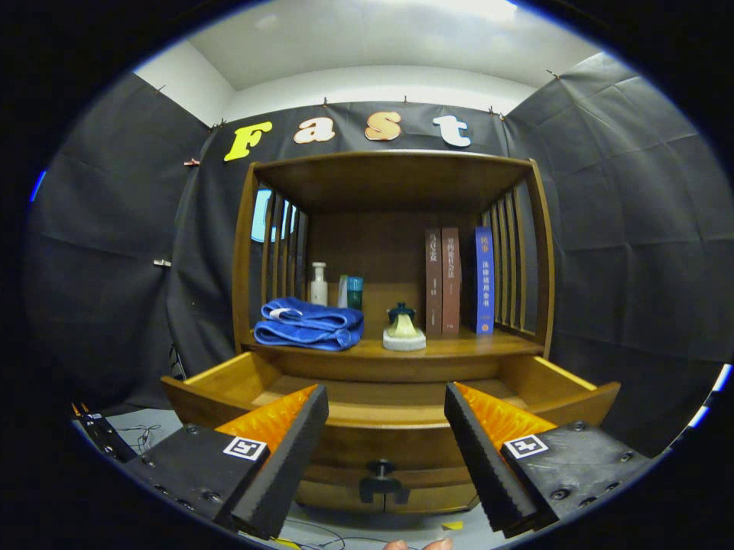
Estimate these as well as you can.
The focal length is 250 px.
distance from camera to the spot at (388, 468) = 0.17 m
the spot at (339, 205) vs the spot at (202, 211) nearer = The spot at (339, 205)
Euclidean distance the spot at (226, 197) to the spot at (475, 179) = 1.22 m
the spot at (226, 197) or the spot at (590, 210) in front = The spot at (590, 210)
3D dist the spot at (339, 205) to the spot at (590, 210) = 0.90 m
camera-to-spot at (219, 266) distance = 1.10 m
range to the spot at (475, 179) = 0.45 m
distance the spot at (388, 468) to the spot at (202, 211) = 1.49 m
